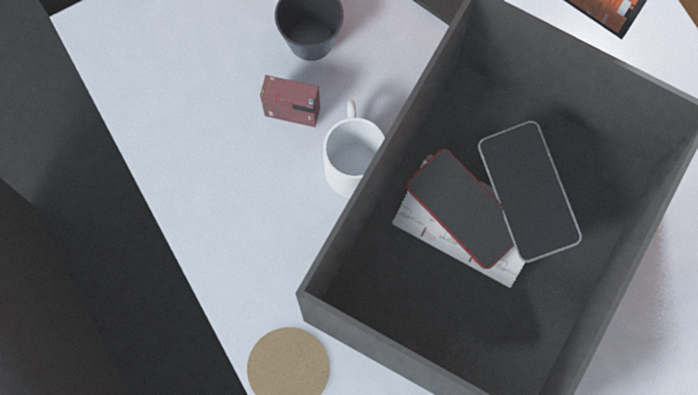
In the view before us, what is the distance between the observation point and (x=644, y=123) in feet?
4.26

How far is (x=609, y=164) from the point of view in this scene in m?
1.40

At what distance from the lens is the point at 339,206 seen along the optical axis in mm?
1386

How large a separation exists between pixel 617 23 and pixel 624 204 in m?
0.23

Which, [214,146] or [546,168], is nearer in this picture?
[546,168]

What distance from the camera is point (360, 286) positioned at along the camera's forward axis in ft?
4.45

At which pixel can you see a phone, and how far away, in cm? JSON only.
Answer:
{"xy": [529, 192], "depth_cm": 129.2}

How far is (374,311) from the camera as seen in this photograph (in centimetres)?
135.0

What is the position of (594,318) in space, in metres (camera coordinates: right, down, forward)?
(0.271, 0.133, 1.203)

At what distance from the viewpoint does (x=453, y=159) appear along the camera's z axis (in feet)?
4.26

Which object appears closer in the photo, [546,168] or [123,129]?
[546,168]

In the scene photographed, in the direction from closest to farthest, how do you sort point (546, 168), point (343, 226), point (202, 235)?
point (343, 226)
point (546, 168)
point (202, 235)

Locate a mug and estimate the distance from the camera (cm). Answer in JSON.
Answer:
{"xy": [350, 151], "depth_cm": 139.9}

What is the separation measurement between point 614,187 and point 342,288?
37.0 centimetres

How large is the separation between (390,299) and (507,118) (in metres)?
0.28

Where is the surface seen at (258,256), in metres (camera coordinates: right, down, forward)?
(-0.114, 0.074, 1.370)

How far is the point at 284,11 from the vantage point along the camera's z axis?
4.565ft

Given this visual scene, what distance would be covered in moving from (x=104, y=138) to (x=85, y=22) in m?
0.68

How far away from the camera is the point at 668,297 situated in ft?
4.45
